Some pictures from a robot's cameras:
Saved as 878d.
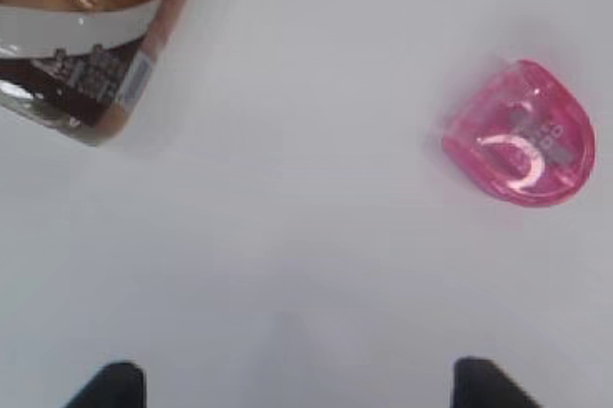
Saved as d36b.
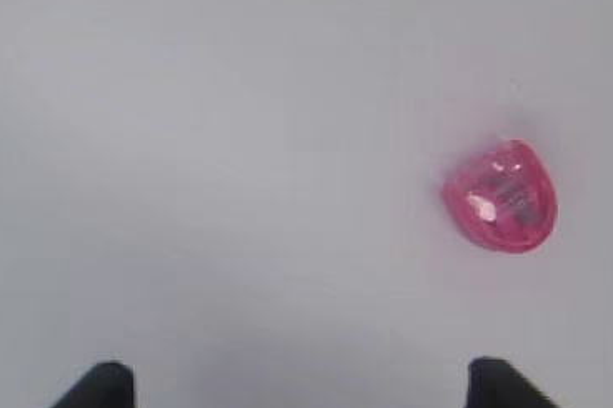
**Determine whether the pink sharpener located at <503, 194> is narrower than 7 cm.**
yes

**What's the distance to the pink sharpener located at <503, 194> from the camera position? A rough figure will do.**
31 cm

